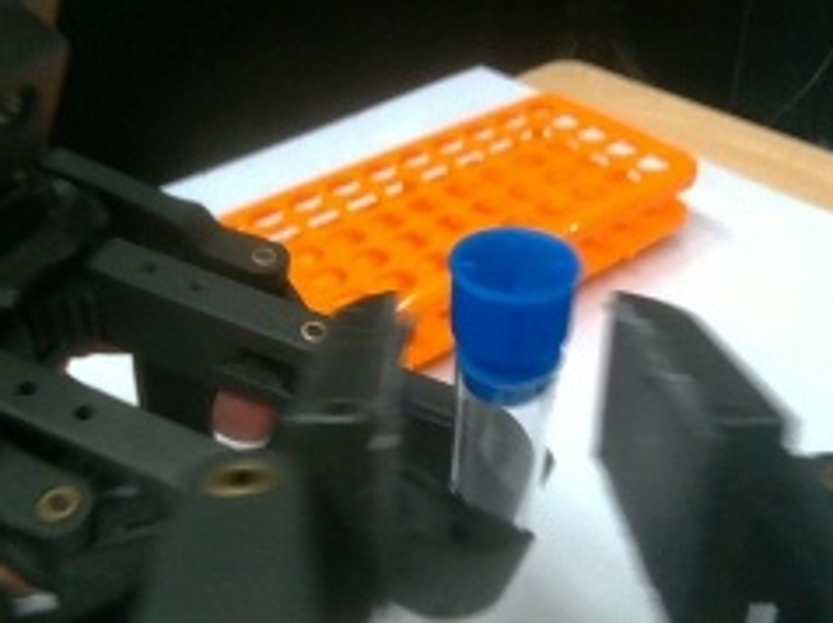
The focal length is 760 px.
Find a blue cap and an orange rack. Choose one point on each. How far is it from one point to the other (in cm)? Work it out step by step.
Blue cap: pixel (516, 267), depth ~ 8.2 cm
Orange rack: pixel (547, 169), depth ~ 39.5 cm
Offset across the image ~ 8.8 cm
Depth offset = 39.5 - 8.2 = 31.3 cm
Straight-line distance = sqrt(offset across the image**2 + depth offset**2) = sqrt(8.8**2 + 31.3**2) = 32.5 cm
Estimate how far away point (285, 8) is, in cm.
108.1
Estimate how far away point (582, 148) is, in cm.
41.1
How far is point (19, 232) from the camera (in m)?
0.138
